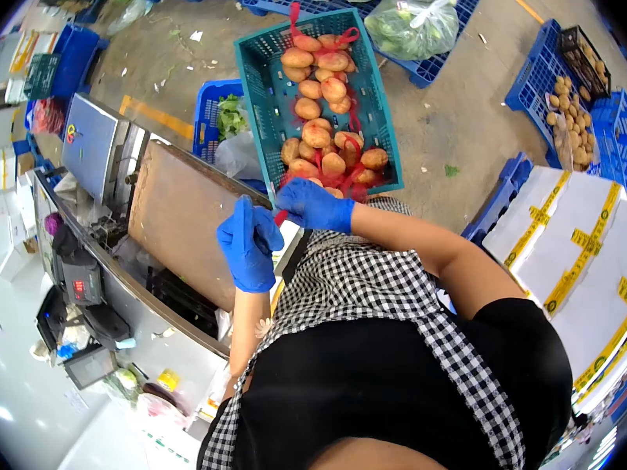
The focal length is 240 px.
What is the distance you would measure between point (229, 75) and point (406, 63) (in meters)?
0.97

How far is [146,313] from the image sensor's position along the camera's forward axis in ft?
2.36

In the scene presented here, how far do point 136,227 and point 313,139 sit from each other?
0.81 m

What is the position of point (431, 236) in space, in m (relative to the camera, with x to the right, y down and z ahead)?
(0.179, 0.001, 0.338)

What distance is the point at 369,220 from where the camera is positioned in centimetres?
38.3

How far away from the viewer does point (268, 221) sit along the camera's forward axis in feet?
0.89

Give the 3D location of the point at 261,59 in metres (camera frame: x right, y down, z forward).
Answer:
(-0.188, -0.655, 0.708)

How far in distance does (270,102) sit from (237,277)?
0.75 m

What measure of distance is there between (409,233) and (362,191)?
0.34 metres

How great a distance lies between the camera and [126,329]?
0.79 metres

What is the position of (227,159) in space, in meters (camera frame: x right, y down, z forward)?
(-0.316, -0.282, 0.824)

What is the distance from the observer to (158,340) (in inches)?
30.51

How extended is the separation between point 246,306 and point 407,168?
1149mm

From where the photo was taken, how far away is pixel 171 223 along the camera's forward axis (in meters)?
0.80

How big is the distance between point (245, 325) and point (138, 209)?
0.84 metres

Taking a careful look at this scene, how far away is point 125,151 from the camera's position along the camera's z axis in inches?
33.10

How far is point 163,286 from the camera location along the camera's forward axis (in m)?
1.25

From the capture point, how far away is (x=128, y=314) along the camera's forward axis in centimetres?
74.6
